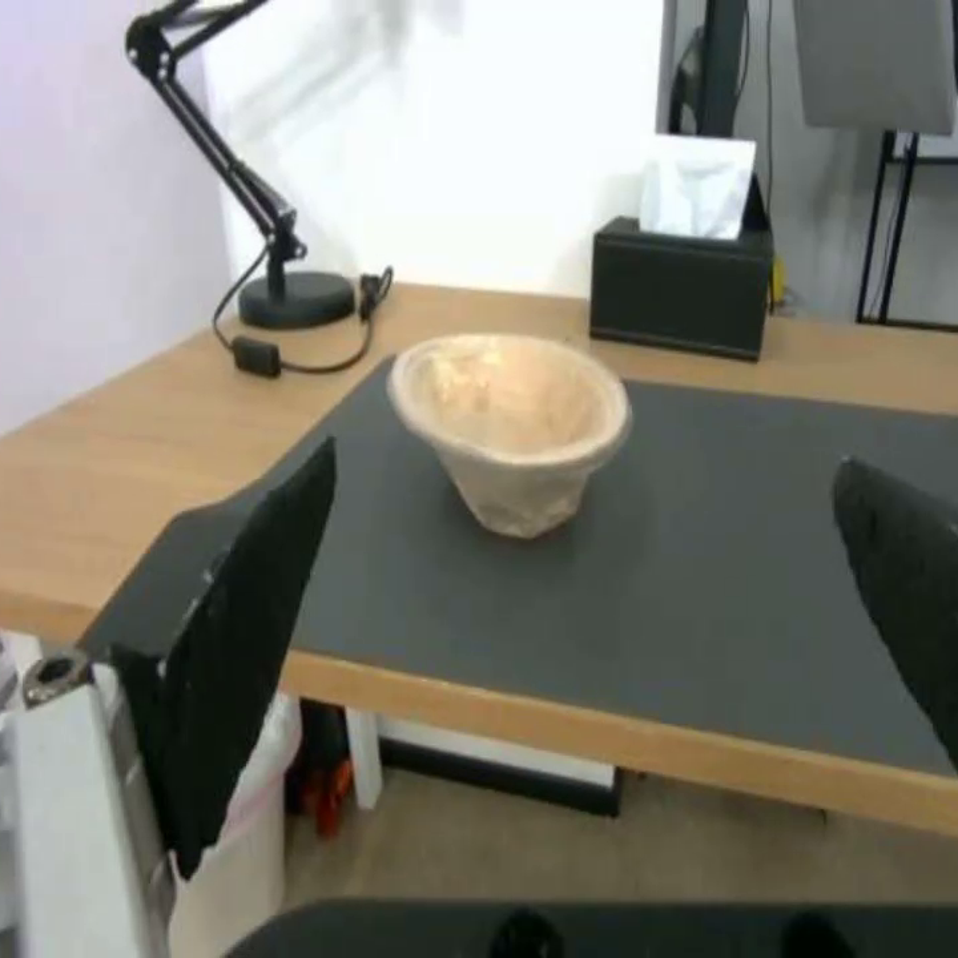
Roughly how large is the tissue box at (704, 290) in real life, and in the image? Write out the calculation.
Real span ≈ 19.2 cm
Edge pixels: (592, 279), (767, 297)
Apparent span = sqrt((767 - 592)^2 + (297 - 279)^2) = 176 px
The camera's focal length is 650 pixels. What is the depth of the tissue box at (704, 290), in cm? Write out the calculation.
Distance = focal length * real span / apparent span = 650 * 19.2 / 176 = 70.9 cm
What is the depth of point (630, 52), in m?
0.821
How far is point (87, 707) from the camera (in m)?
0.073
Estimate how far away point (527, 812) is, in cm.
127.8
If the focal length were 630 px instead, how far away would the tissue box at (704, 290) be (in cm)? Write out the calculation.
Distance = focal length * real span / apparent span = 630 * 19.2 / 176 = 68.7 cm
